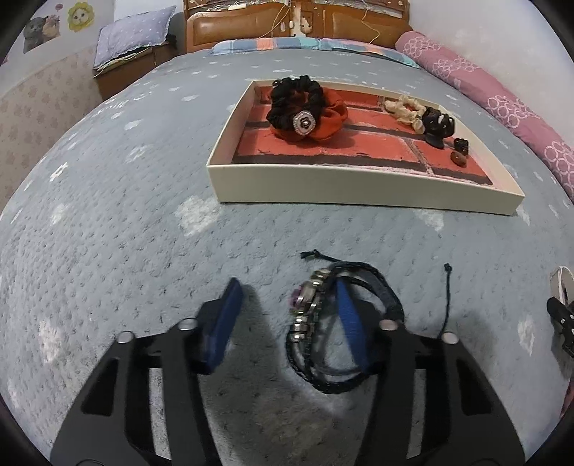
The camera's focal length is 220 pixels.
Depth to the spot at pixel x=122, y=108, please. Roughly 38.1 cm.
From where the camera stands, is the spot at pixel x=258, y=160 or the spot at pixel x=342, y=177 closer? The spot at pixel x=342, y=177.
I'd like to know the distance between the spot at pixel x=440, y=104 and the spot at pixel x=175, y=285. Roughly 67.0 cm.
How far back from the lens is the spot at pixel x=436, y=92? Roughly 51.9 cm.
